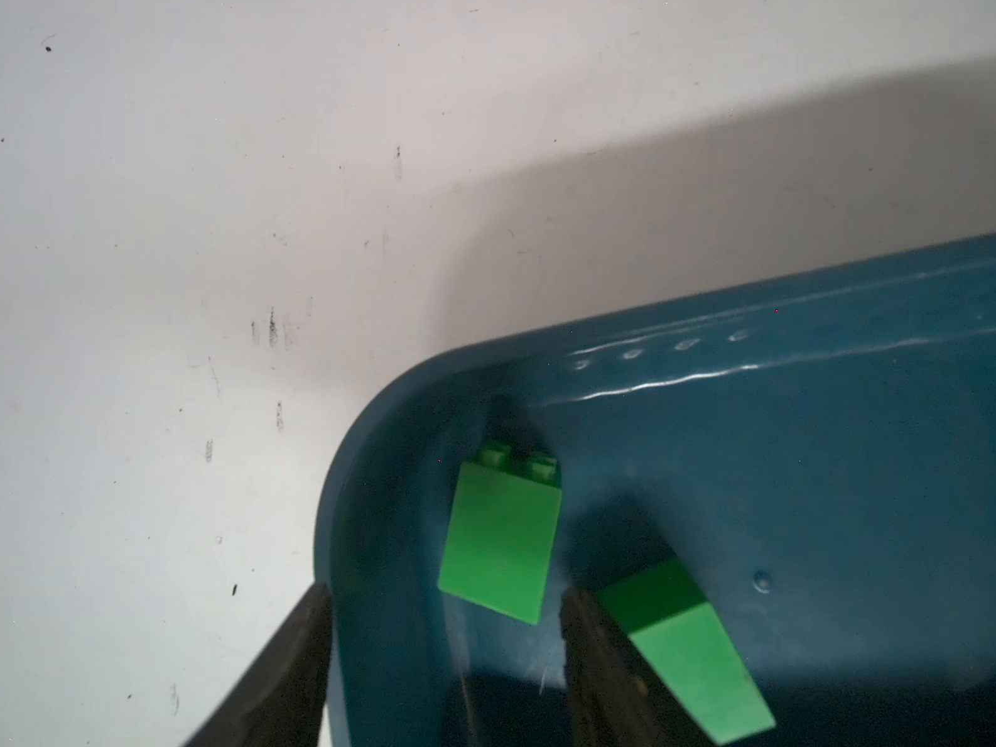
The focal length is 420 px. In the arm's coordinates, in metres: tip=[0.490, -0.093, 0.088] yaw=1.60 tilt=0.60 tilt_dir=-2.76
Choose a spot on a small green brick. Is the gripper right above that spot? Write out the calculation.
Small green brick: at (507, 494)
Spot straight below the gripper: (468, 548)
Error right in the picture ≈ 0.012 m
Error up in the picture ≈ 0.016 m
Picture right, in the arm's axes = (cos(yaw), sin(yaw)) = (cos(1.60), sin(1.60)) = (-0.029, 1.000)
Picture up, in the arm's axes = (-sin(yaw), cos(yaw)) = (-1.000, -0.029)
Move = error right × picture right + error up × picture up = 0.012 × (-0.029, 1.000) + 0.016 × (-1.000, -0.029) = (-0.016, 0.012) m
New position = tip + move = (0.490, -0.093) + (-0.016, 0.012) = (0.474, -0.081) m
Length of the move = √((-0.016)² + 0.012²) = 0.02000 m
Lined up (within 0.02 m)? 0.02000 ≥ 0.02, so no
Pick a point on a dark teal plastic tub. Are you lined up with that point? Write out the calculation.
Dark teal plastic tub: at (800, 431)
Spot straight below the gripper: (468, 548)
Error right in the picture ≈ 0.105 m
Error up in the picture ≈ 0.033 m
Picture right, in the arm's axes = (cos(yaw), sin(yaw)) = (cos(1.60), sin(1.60)) = (-0.029, 1.000)
Picture up, in the arm's axes = (-sin(yaw), cos(yaw)) = (-1.000, -0.029)
Move = error right × picture right + error up × picture up = 0.105 × (-0.029, 1.000) + 0.033 × (-1.000, -0.029) = (-0.036, 0.104) m
New position = tip + move = (0.490, -0.093) + (-0.036, 0.104) = (0.454, 0.011) m
Length of the move = √((-0.036)² + 0.104²) = 0.110 m
Lined up (within 0.02 m)? 0.110 ≥ 0.02, so no
